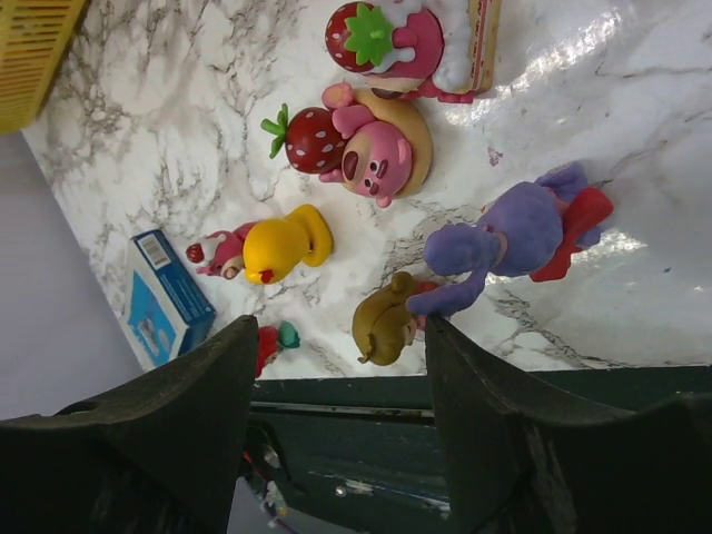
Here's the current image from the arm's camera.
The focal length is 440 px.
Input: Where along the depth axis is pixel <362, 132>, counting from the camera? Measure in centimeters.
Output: 19.9 cm
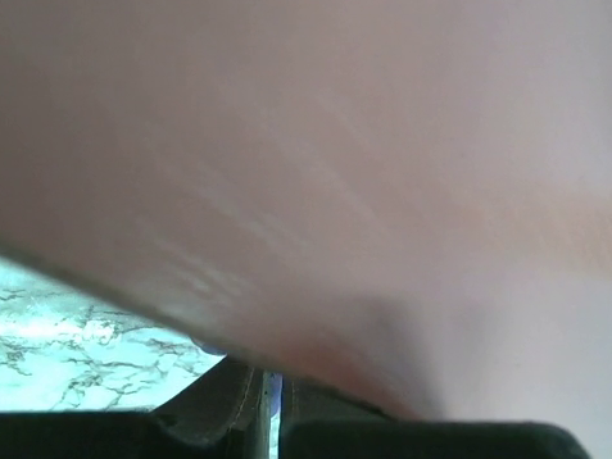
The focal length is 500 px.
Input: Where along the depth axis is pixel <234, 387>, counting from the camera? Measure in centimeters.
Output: 9.1 cm
